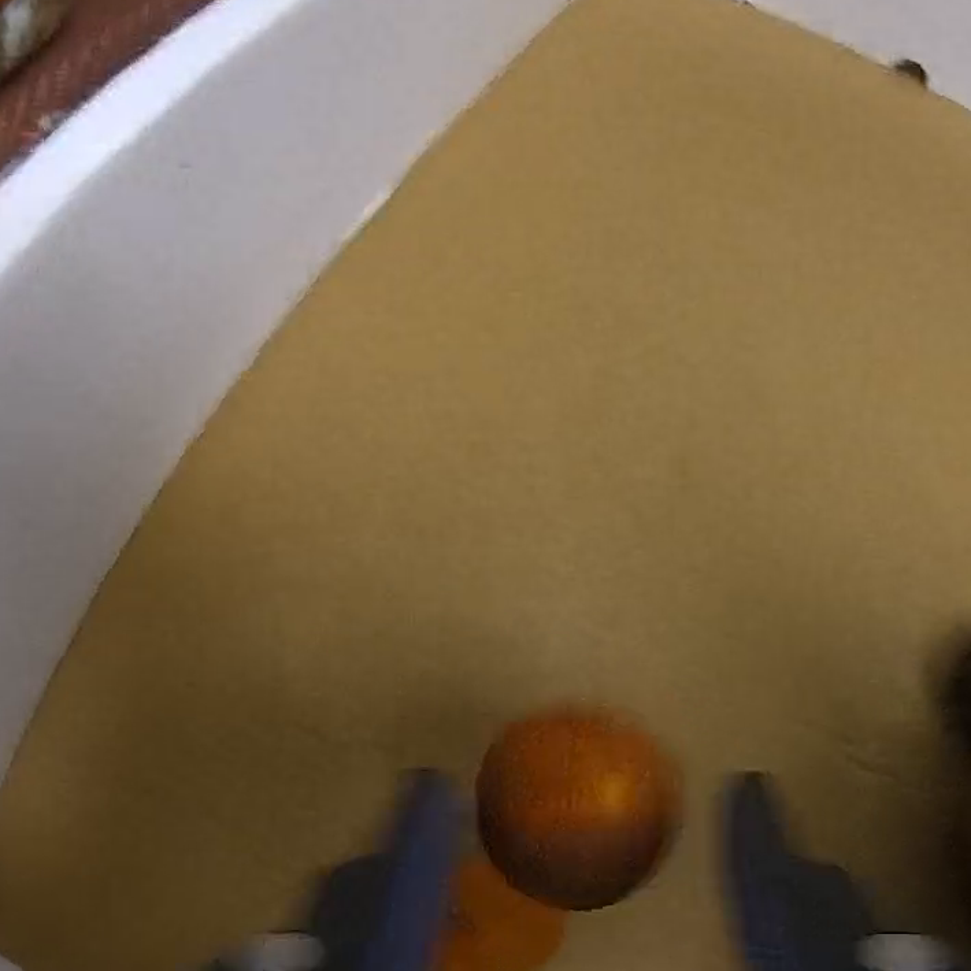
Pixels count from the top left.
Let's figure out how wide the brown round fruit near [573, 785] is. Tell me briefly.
To grasp the brown round fruit near [573, 785], the gripper must open about 27 mm.

